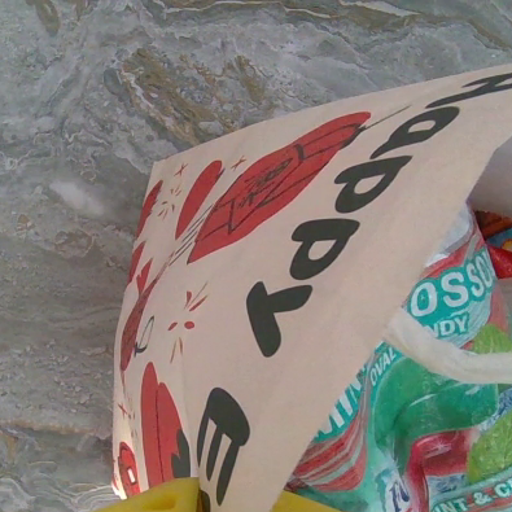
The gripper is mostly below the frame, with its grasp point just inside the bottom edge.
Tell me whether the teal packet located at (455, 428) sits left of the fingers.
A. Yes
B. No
B. No
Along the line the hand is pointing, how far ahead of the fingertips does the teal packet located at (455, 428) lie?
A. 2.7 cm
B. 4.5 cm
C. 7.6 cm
B. 4.5 cm
